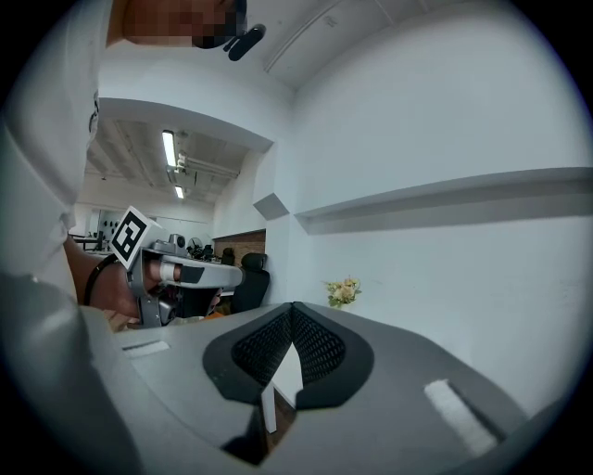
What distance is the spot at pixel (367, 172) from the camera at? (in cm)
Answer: 62.9 centimeters
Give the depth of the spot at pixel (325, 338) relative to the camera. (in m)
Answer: 0.067 meters
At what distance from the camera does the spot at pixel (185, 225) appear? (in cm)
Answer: 493.0 centimeters
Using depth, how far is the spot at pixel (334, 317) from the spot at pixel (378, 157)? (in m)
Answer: 0.772 meters
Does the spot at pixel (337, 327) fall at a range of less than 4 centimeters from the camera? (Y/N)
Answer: N
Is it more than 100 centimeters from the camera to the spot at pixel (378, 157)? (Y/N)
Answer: N
